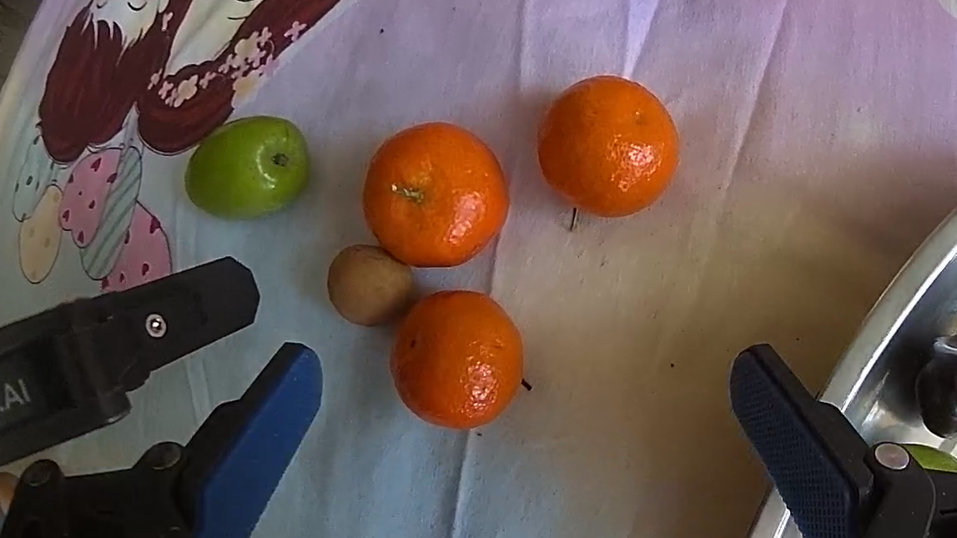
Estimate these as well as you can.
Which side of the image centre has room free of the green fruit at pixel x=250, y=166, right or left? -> right
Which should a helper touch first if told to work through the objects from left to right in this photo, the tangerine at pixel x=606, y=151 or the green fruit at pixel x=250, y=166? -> the green fruit
